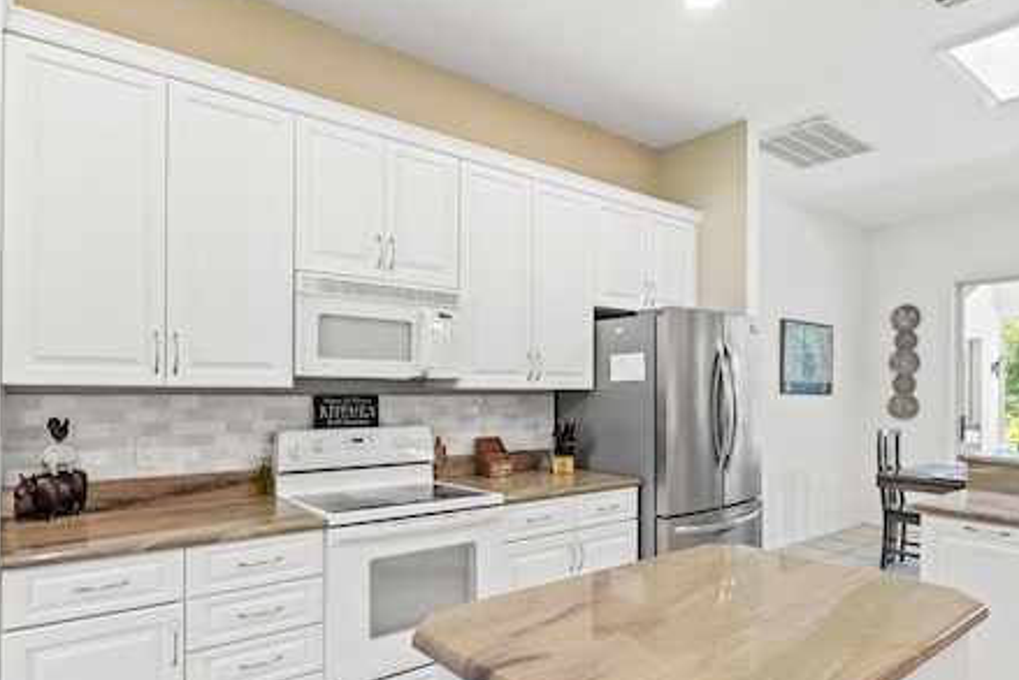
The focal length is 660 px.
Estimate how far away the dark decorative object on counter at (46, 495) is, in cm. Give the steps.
Edge pixels: (13, 498), (88, 491)
True size ≈ 24.7 cm
Size in the image = √((88 − 13)² + (498 − 491)²) = 75 px
Depth = focal length × true size ÷ size in the image = 660 × 24.7 ÷ 75 = 217.4 cm
